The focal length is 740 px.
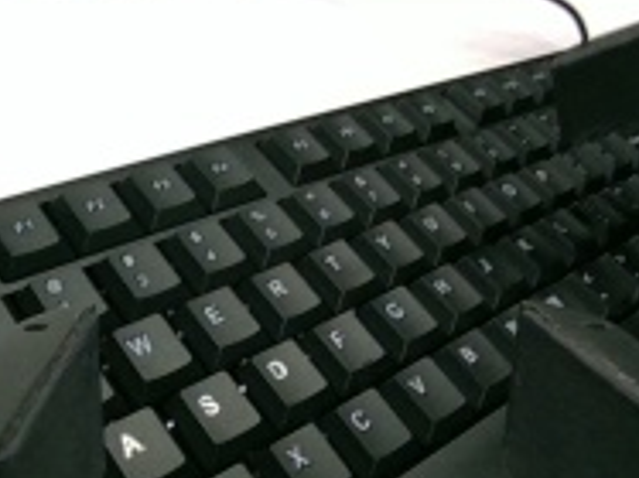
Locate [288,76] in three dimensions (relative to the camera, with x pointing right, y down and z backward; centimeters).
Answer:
(-1.2, -6.1, -28.6)

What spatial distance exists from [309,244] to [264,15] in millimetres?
153

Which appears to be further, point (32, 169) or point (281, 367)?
point (32, 169)

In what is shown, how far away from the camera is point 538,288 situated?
21.7cm

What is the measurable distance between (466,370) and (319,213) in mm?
56

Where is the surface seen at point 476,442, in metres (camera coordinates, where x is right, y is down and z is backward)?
(0.035, 0.046, -0.167)

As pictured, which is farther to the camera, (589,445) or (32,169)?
(32,169)

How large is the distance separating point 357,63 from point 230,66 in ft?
0.18

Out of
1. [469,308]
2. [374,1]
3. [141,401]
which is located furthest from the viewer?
[374,1]

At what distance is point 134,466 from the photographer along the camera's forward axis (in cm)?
13.4

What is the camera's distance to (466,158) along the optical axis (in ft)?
0.79

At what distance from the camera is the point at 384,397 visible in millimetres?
172

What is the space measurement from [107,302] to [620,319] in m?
0.15

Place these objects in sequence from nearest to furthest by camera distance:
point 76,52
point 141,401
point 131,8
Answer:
1. point 141,401
2. point 76,52
3. point 131,8

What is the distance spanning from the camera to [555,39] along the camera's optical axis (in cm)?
38.1

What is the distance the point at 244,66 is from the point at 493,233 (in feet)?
0.38

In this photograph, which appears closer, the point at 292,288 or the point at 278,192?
the point at 292,288

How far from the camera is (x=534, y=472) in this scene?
10.2 cm

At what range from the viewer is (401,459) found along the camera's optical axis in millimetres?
160

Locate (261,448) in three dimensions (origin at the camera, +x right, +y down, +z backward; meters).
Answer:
(-0.012, 0.044, -0.152)

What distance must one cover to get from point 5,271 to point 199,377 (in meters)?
0.05

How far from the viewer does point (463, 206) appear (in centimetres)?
22.5

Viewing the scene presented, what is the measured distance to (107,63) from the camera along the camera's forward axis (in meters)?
0.26
